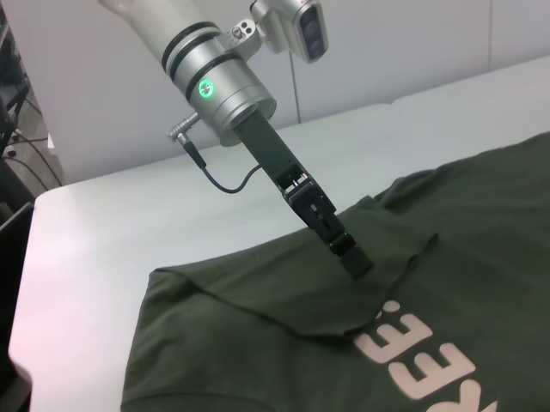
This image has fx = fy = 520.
Question: the depth at the surface at x=435, y=77? (Unit: centimetres)
Answer: 96.8cm

Question: the depth at the surface at x=390, y=40? (Unit: centimetres)
Answer: 90.8cm

Question: the depth at the surface at x=82, y=388? (Unit: centimetres)
Answer: 42.1cm

Question: the depth at the surface at x=316, y=211? (Unit: centimetres)
Answer: 39.8cm

Question: the depth at the surface at x=487, y=322? (Unit: centimetres)
Answer: 40.4cm

Question: the depth at the surface at x=467, y=345? (Unit: centimetres)
Answer: 38.7cm

Question: What's the camera depth reading for the surface at x=505, y=250? (Unit: centimetres)
Answer: 48.3cm

Question: How far from the surface at x=435, y=77 is the surface at x=82, y=388? (Unit: centimetres)
Answer: 80.4cm

